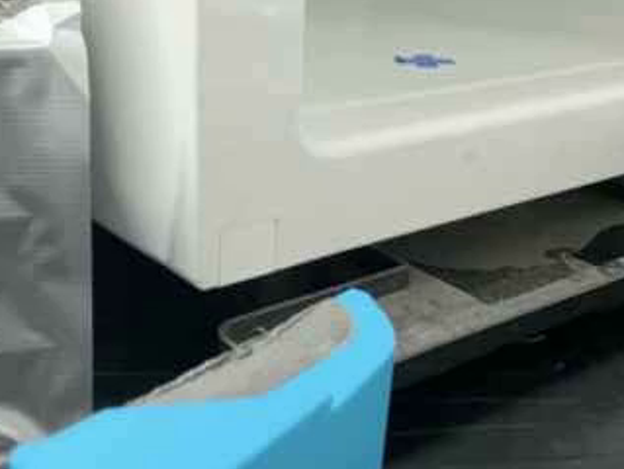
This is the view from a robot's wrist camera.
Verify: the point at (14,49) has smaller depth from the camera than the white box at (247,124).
yes
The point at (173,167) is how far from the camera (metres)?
0.220 metres
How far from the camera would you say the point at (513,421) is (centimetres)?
24.7 centimetres
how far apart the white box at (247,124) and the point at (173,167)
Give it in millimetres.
23 millimetres
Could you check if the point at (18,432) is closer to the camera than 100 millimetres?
no
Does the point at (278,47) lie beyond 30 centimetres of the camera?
no
